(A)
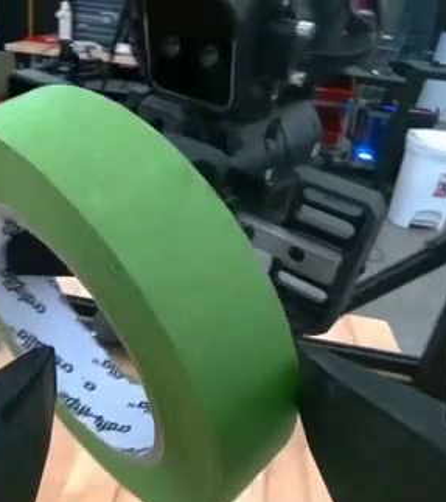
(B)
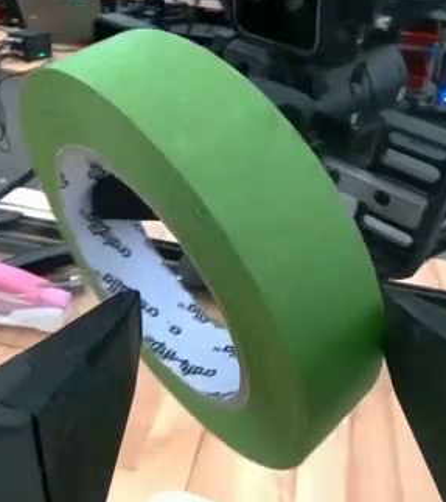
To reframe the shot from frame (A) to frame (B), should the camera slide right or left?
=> left
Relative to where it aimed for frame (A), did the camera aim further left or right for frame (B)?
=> left
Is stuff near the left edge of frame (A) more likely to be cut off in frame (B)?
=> no
